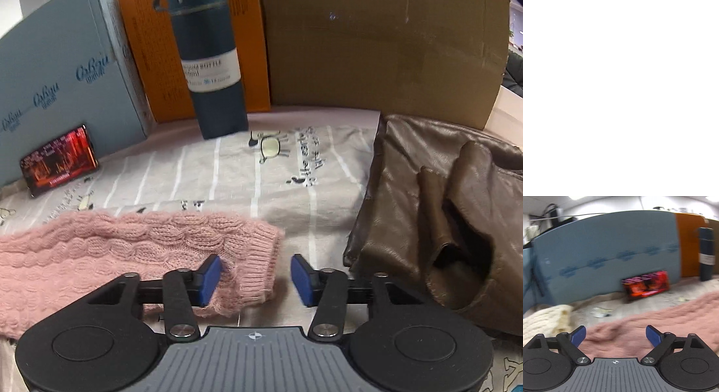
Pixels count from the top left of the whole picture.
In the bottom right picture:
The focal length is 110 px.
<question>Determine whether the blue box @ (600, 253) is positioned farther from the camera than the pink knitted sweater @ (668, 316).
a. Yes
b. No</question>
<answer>a</answer>
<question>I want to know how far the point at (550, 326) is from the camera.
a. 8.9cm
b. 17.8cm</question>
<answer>b</answer>
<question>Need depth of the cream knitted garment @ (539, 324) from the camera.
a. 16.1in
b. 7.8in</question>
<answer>b</answer>
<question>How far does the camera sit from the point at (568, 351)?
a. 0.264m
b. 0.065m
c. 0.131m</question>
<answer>b</answer>
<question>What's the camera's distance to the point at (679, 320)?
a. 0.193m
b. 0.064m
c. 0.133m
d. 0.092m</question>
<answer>a</answer>
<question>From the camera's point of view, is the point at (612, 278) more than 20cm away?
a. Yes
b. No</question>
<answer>a</answer>
